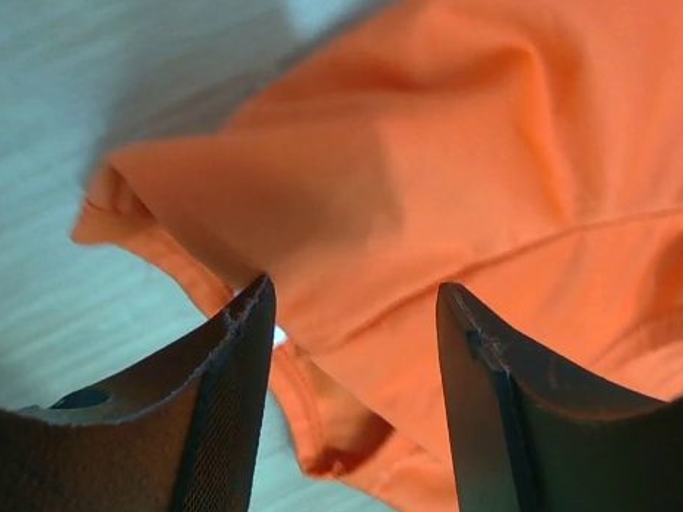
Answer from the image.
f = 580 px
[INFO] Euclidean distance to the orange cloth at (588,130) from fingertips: 93 mm.
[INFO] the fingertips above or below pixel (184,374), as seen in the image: Above.
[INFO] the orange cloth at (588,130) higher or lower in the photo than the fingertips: Higher.
